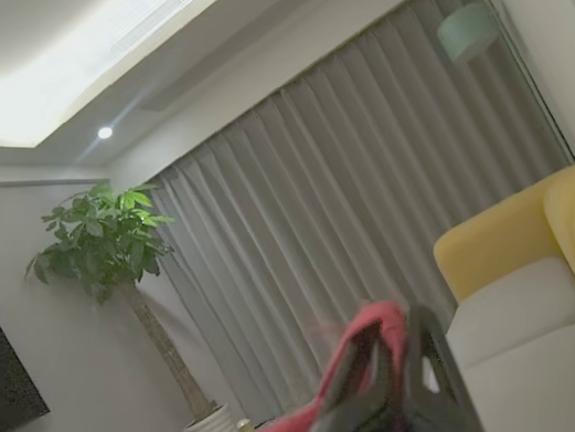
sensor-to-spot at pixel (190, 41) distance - 11.8 ft
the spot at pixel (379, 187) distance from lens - 12.4 ft
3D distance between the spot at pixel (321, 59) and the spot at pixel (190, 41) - 2.8 ft
